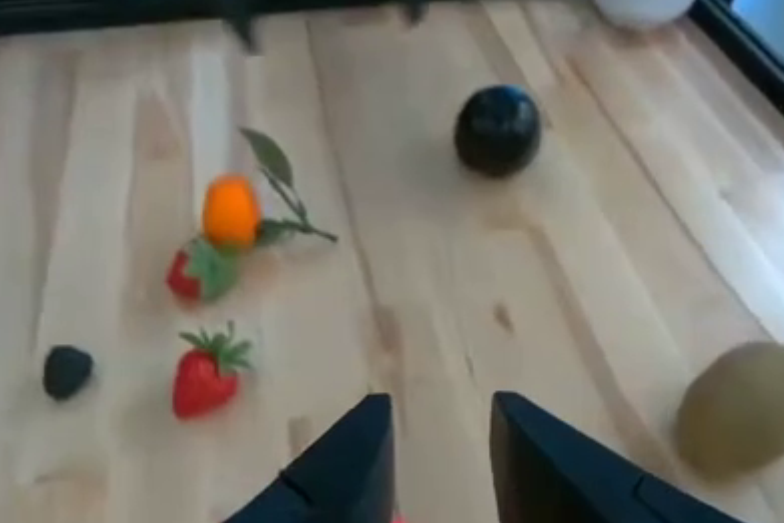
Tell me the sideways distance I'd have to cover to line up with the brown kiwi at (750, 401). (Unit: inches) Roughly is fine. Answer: My estimate is 6 in right.
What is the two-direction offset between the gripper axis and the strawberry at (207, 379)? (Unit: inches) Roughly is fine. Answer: Shift 4 in left and 3 in down.
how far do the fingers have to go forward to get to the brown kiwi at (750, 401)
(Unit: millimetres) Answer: Around 167 mm to go.
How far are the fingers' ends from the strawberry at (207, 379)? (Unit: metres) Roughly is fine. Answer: Close to 0.23 m.
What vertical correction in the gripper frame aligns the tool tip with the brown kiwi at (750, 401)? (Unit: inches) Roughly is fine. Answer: It's 3 in down.
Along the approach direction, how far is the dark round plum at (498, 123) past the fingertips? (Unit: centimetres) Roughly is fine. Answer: It's 34 cm.
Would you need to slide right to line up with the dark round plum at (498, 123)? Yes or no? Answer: Yes.
